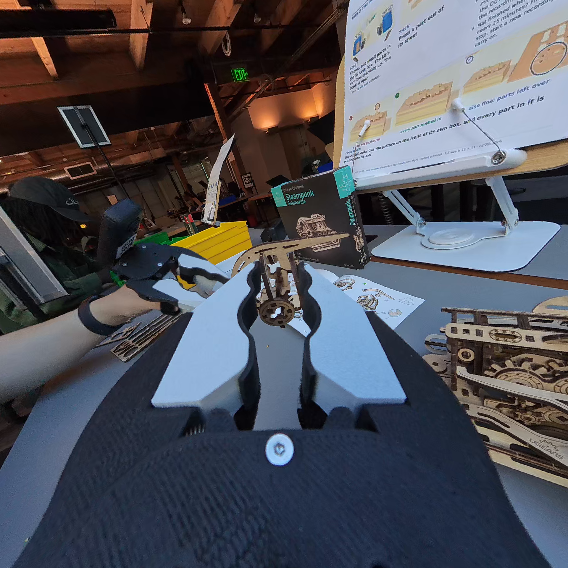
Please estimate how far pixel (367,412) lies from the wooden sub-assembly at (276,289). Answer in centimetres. 9.5
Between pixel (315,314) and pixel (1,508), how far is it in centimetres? 38.4
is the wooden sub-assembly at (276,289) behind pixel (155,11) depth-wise No
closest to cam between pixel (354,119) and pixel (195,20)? pixel (354,119)
